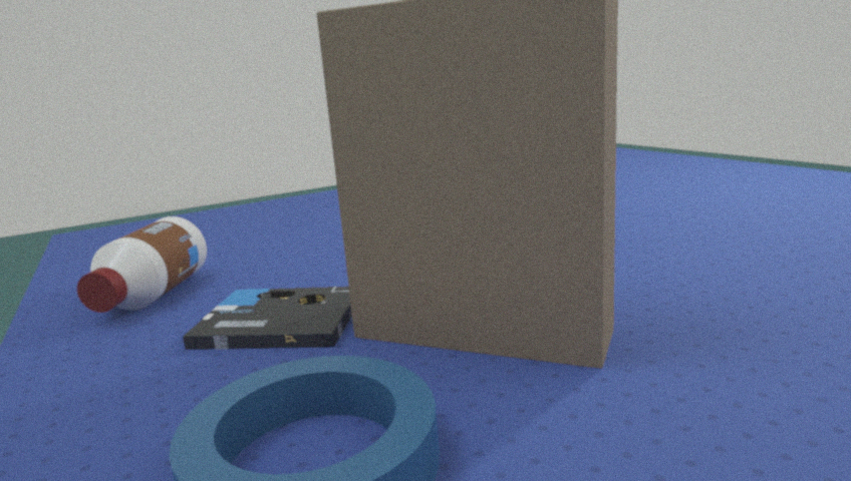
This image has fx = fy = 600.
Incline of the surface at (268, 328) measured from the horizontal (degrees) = 0
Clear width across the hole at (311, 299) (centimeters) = 2.0
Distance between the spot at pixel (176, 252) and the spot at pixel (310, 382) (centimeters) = 24.2
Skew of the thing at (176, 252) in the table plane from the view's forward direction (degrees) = 8
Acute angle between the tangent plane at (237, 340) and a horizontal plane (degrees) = 88
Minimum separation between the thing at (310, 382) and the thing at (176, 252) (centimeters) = 18.3
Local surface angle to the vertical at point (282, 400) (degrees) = 0
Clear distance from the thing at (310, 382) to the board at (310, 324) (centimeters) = 6.0
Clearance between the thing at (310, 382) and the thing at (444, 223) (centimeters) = 6.2
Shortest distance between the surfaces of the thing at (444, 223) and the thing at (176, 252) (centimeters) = 17.1
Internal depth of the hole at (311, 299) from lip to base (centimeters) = 0.7
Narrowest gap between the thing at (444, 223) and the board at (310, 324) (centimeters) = 1.0
